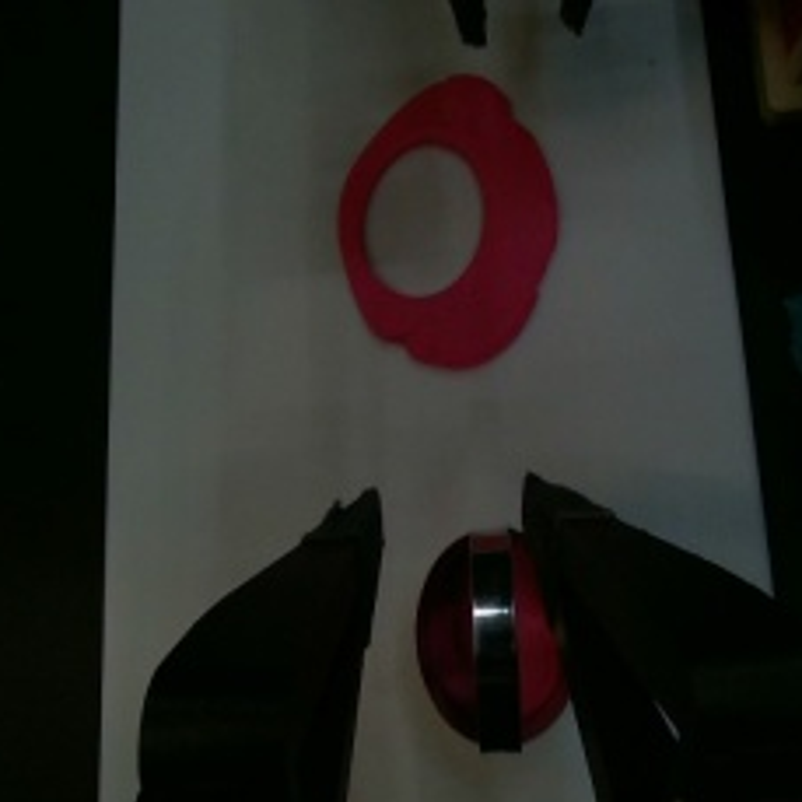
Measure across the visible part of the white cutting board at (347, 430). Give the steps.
Real size ≈ 27.0 cm
Opposite edges: (113, 430), (747, 430)
Size in the image = 747 - 113 = 634 px
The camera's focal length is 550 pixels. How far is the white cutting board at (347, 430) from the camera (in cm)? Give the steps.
Distance from the camera = focal length * real size / size in the image = 550 * 27.0 / 634 = 23.4 cm
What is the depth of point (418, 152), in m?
0.25
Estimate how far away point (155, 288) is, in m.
0.25
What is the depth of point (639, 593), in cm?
8.7
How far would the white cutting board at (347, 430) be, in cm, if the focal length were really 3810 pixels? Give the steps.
Distance from the camera = focal length * real size / size in the image = 3810 * 27.0 / 634 = 162.3 cm
